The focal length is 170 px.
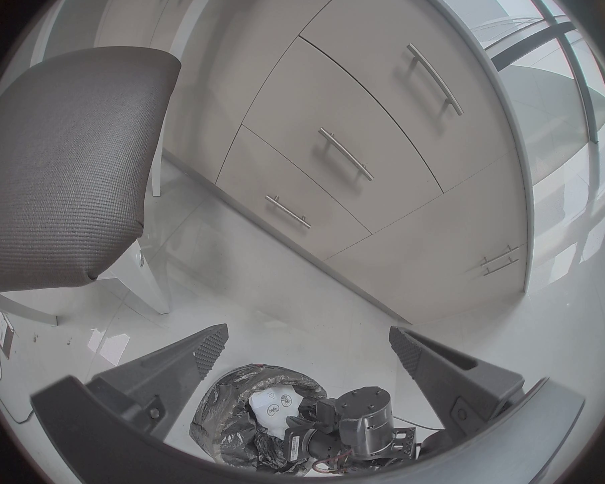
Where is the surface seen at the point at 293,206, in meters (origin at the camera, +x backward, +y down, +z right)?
(-0.487, -0.102, -0.027)

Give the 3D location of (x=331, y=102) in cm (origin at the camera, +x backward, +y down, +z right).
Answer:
(-27.1, -26.5, 5.4)

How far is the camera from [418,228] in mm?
422

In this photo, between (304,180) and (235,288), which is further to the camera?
(235,288)

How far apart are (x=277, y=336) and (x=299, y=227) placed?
0.363m

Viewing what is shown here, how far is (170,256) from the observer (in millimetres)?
429

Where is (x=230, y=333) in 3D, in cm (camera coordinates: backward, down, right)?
(-44.0, 26.3, -20.7)

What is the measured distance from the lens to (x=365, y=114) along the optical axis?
0.272 metres

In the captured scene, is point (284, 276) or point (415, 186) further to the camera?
point (284, 276)

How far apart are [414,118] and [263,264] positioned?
0.596 metres

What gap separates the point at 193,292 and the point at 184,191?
1.159ft

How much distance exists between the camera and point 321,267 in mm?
768

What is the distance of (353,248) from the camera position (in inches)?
21.52

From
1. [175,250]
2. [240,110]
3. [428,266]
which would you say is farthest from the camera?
[428,266]

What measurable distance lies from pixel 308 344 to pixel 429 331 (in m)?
0.748

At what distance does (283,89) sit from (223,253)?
0.482 metres

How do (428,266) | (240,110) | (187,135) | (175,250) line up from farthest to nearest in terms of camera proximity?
(428,266)
(175,250)
(187,135)
(240,110)

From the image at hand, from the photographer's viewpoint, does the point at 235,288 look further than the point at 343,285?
No

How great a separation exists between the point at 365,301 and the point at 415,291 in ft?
0.975

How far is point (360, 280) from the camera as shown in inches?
26.29

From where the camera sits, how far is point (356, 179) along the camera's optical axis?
0.377 meters

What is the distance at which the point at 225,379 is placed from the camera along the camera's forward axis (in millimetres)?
252

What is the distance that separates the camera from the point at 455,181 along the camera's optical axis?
0.984 feet
